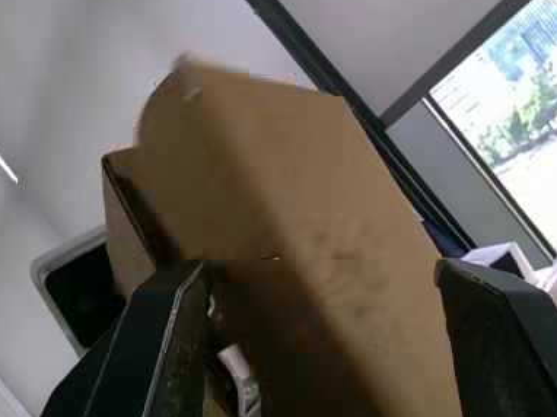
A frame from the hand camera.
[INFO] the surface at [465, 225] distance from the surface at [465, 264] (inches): 33.1
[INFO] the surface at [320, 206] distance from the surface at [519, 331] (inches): 1.8
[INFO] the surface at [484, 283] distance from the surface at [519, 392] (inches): 0.7
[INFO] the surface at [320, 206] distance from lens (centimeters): 10.4
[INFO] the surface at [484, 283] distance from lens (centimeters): 7.8
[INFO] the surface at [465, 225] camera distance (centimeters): 88.3
